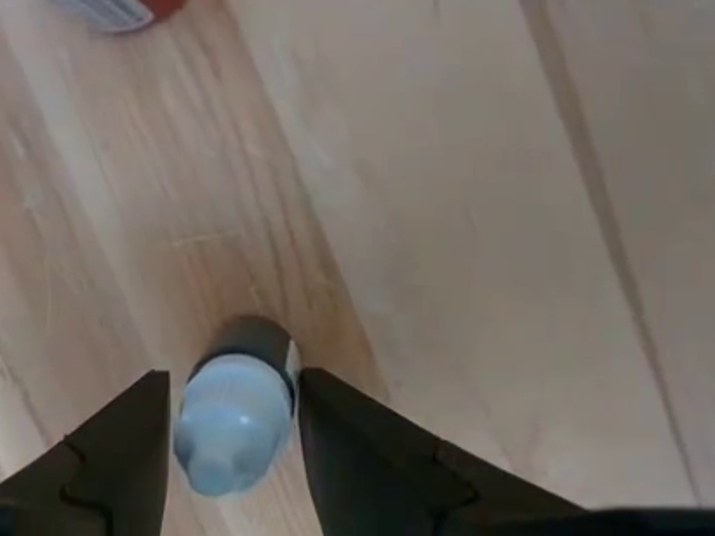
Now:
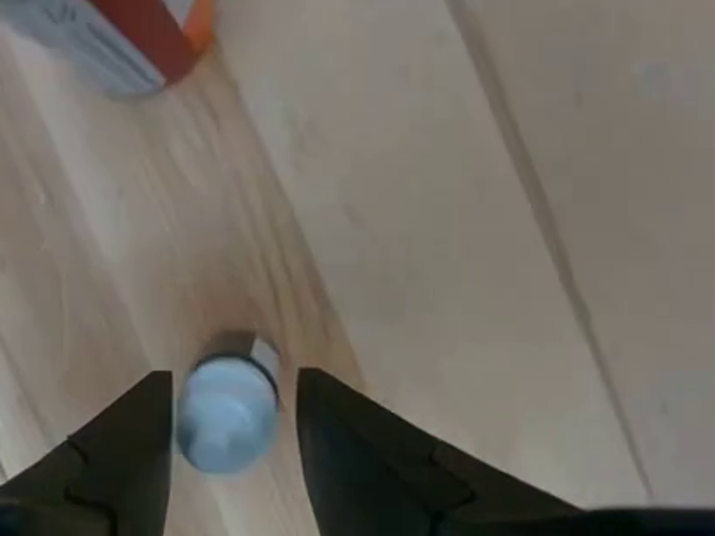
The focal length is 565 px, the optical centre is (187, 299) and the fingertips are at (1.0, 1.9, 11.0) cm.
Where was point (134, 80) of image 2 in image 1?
[118, 17]
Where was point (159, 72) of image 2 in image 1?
[145, 7]
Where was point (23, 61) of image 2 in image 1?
out of view
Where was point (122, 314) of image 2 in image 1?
[111, 284]
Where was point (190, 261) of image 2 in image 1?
[185, 229]
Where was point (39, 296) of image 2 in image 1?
[19, 261]
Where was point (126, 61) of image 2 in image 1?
out of view
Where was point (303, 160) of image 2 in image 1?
[312, 112]
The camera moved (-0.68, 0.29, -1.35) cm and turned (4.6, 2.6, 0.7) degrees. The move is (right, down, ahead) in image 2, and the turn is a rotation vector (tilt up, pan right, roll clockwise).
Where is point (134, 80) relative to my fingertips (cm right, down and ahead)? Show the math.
Match in image 1: (118, 17)
Lens distortion: small
Corrected for the turn = (118, 17) rotated by (-4.6, -2.6, -0.7) degrees = (92, 71)
Disparity in x = 92 - 134 = -42 px
Pixels from centre = 92 - 187 = -95 px
Depth = (focal length · move right - pixels from centre · move ahead) / disparity = (565 · (-0.68) - (-95) · (-1.35)) / (-42) = (-384.2 - 128.25) / (-42) = -512.45 / (-42) = 12.2 cm
Right of the camera = (x - centre x) · depth / focal length = (134 - 187) · 12.2 / 565 = -1.1 cm
Down from the camera = (y - centre y) · depth / focal length = (80 - 299) · 12.2 / 565 = -4.7 cm
From the fingertips = (right, down, depth) - fingertips = (-1.1, -4.7, 12.2) - (1.0, 1.9, 11.0) = (-2.1, -6.6, 1.2) cm
Would closing now pinch that exact spot? no
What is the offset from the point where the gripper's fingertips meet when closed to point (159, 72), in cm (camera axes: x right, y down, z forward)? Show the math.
Match in image 1: (145, 7)
Lens distortion: small
Corrected for the turn = (145, 7) rotated by (-4.6, -2.6, -0.7) degrees = (118, 62)
Disparity in x = 118 - 159 = -41 px
Pixels from centre = 118 - 187 = -69 px
Depth = (focal length · move right - pixels from centre · move ahead) / disparity = (565 · (-0.68) - (-69) · (-1.35)) / (-41) = (-384.2 - 93.15) / (-41) = -477.35 / (-41) = 11.6 cm
Right of the camera = (x - centre x) · depth / focal length = (159 - 187) · 11.6 / 565 = -0.6 cm
Down from the camera = (y - centre y) · depth / focal length = (72 - 299) · 11.6 / 565 = -4.7 cm
From the fingertips = (right, down, depth) - fingertips = (-0.6, -4.7, 11.6) - (1.0, 1.9, 11.0) = (-1.6, -6.6, 0.6) cm
Would closing now pinch that exact spot? no
